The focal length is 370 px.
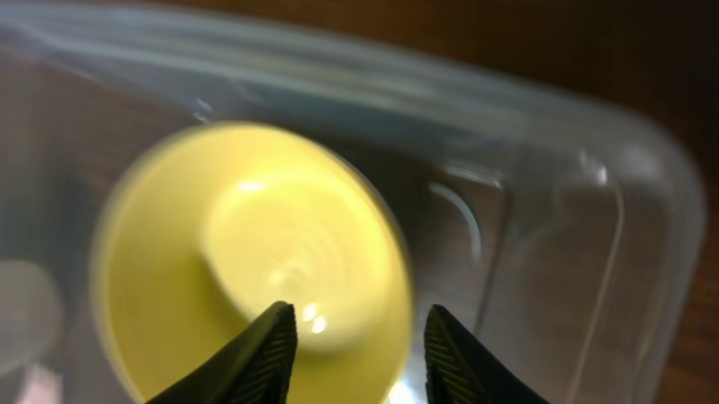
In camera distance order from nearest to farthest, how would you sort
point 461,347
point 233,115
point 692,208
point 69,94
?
point 461,347 < point 692,208 < point 233,115 < point 69,94

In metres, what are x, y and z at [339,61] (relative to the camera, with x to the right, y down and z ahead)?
(-0.008, -0.067, 0.174)

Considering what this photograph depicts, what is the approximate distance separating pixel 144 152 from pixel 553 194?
0.208 metres

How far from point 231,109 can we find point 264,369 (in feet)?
0.469

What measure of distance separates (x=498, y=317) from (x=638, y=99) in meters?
0.109

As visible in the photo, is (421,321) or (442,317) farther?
(421,321)

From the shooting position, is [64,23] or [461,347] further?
[64,23]

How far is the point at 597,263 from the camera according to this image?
0.508 feet

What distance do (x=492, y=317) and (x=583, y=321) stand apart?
3.8 centimetres

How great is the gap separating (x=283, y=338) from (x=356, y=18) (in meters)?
0.146

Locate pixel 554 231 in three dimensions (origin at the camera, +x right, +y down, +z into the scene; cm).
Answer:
(8.6, 1.4, 15.8)

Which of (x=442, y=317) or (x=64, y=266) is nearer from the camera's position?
(x=442, y=317)

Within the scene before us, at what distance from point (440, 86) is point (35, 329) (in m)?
0.274

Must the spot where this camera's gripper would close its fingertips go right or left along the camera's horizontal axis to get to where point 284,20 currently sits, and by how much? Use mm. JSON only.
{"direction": "left", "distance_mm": 35}

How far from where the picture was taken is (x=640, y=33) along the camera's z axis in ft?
0.484

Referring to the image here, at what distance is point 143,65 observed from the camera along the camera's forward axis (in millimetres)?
197

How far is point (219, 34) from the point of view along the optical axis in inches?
7.36

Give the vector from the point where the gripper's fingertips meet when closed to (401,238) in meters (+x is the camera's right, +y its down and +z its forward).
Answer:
(0.020, -0.018, 0.065)

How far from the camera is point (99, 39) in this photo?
203 mm

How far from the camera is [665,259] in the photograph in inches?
5.89

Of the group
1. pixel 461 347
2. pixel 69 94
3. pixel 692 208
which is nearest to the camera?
pixel 461 347

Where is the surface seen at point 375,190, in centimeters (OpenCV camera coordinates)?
(0.9, -0.5, 16.7)

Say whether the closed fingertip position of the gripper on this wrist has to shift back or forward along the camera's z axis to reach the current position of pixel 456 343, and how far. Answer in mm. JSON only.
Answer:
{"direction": "back", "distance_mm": 21}

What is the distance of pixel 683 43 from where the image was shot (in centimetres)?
14.4

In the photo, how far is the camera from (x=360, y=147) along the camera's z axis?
17.4 centimetres

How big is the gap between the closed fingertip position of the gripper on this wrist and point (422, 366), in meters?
0.092

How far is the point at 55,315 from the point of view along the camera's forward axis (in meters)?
0.217
